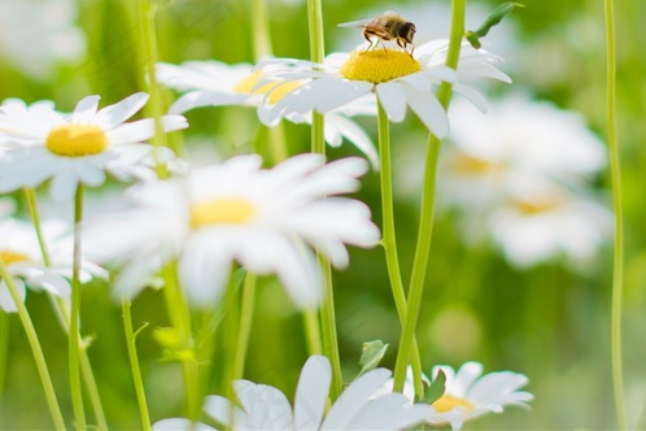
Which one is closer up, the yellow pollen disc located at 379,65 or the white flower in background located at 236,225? the white flower in background
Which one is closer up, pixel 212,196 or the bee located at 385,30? pixel 212,196
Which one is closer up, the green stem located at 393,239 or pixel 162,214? pixel 162,214
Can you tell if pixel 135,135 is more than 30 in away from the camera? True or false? false
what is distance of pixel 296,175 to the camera 28.2 cm
